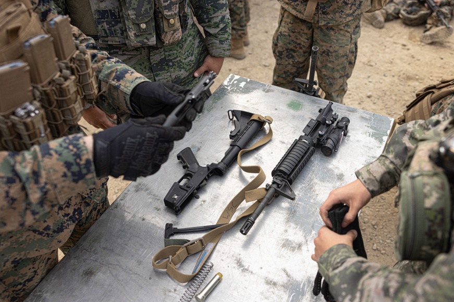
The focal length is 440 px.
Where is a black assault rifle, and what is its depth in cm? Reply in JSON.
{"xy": [302, 156], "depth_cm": 124.3}
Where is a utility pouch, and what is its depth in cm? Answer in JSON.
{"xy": [423, 208], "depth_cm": 79.0}
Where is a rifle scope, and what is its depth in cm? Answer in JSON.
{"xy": [335, 137], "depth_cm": 130.1}
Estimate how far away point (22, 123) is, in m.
0.900
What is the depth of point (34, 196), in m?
0.862
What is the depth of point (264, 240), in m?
1.099
